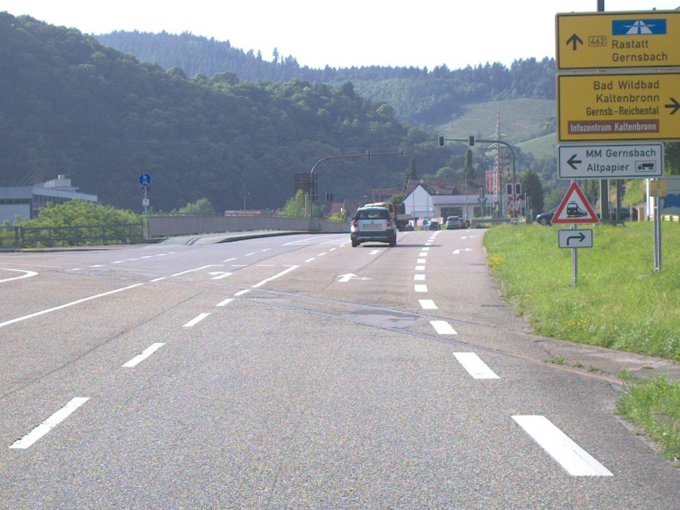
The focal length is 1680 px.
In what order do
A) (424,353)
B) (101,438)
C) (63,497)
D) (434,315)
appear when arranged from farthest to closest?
(434,315) > (424,353) > (101,438) > (63,497)

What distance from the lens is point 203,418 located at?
11.7 m

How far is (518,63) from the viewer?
29.1 meters

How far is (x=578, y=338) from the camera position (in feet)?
63.8

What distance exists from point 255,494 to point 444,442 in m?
2.35

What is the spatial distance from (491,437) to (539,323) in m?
11.1

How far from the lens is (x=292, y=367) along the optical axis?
50.8 feet

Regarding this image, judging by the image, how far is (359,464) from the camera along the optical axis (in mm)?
9725

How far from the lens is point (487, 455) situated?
1012 centimetres

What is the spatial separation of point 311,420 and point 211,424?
73cm

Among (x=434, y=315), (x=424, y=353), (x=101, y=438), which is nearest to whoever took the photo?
(x=101, y=438)

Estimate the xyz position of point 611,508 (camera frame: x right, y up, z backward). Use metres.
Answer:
(1.36, -1.27, -8.49)

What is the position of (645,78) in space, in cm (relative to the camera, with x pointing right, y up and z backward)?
(522, 299, -2888)

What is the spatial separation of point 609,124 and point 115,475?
20.9m

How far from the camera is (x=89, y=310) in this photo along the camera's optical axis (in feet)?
74.3

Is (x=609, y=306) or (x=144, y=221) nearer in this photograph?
(x=609, y=306)

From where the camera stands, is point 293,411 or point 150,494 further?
point 293,411

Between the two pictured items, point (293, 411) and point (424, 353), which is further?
point (424, 353)

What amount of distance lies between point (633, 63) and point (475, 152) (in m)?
3.09

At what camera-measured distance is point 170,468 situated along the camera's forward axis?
30.7ft

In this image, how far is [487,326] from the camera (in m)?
20.9

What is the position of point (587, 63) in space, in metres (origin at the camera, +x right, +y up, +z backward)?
(4.25, 3.26, -28.94)

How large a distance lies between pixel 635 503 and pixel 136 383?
6.19 metres
